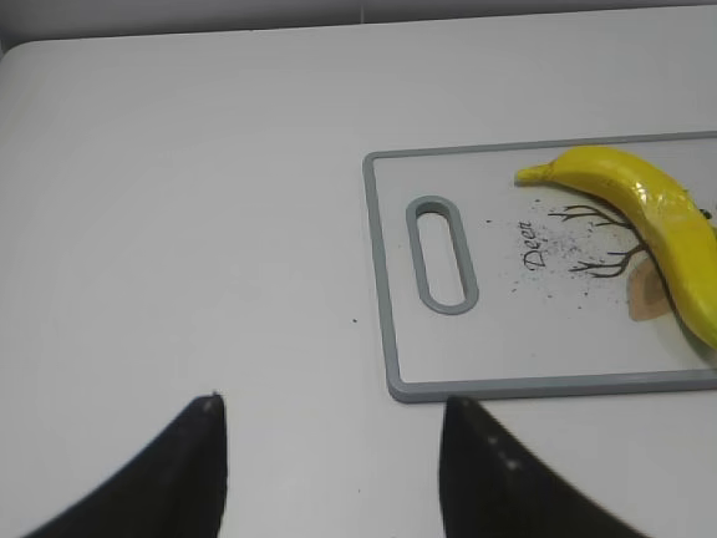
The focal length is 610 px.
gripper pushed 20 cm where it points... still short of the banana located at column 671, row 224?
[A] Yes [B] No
A
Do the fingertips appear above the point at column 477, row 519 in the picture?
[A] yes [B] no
A
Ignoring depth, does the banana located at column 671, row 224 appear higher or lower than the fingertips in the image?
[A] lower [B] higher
B
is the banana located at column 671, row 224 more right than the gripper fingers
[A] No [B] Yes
B
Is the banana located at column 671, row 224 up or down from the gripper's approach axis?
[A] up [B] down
B
